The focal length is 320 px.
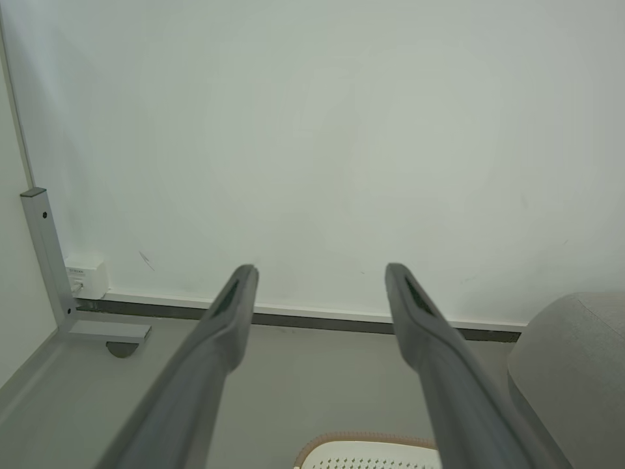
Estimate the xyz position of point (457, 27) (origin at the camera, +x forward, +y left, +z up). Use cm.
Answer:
(60.2, -27.5, 39.3)

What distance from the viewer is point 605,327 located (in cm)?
50.7

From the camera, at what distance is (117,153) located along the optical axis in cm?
67.5

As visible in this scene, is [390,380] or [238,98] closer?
[238,98]

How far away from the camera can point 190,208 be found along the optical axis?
0.73 meters

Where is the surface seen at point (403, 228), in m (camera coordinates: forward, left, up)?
(0.771, -0.223, 0.014)

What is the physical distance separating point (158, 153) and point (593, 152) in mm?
967

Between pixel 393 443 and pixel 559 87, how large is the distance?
2.492 ft

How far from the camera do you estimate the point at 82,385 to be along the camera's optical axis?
63.3 centimetres

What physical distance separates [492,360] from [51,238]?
3.544 ft

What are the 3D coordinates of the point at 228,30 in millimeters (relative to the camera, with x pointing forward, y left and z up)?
(592, 155, 377)

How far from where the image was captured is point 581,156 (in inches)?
27.82

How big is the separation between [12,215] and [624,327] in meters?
1.04

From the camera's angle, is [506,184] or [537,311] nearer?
[506,184]

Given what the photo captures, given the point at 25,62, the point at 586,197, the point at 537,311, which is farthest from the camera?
the point at 537,311

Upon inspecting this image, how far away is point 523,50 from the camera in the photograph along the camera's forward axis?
2.029 feet

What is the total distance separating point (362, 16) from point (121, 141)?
0.54 meters

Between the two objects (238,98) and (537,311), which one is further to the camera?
(537,311)

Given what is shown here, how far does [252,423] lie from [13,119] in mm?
693

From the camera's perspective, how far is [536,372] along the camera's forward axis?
59.5 centimetres

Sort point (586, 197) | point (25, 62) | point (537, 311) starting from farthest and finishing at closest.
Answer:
point (537, 311), point (586, 197), point (25, 62)

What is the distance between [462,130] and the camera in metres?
0.68

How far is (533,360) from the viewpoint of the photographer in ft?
2.00
